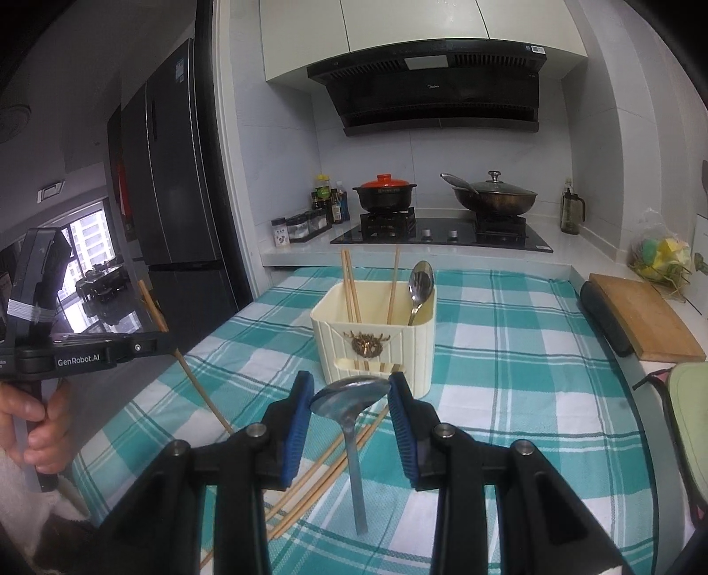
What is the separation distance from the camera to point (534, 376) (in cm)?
34.1

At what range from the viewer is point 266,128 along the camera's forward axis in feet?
2.866

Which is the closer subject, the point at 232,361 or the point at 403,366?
the point at 403,366

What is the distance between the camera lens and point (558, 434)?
0.242 metres

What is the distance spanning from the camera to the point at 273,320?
61.5 centimetres

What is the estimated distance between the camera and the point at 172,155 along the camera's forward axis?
846 millimetres

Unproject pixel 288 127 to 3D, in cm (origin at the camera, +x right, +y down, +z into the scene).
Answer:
(-26.7, -79.1, 99.4)

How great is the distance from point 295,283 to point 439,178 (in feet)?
2.732

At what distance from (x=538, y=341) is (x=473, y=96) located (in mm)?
954

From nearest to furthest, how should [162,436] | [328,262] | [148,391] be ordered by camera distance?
[162,436]
[148,391]
[328,262]

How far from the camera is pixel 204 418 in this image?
0.359m

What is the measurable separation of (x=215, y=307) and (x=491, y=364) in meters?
1.119

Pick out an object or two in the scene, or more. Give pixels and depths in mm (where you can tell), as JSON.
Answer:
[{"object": "steel spoon", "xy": [352, 425]}, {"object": "cream utensil holder", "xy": [376, 341], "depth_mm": 323}]

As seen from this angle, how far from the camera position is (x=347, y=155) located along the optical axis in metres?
1.211

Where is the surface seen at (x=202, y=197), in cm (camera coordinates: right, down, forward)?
(-56.0, -41.8, 87.4)

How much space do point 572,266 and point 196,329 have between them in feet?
5.397

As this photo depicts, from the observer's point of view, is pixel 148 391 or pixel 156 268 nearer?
pixel 148 391

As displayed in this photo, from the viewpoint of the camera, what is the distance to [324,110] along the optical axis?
1.126m
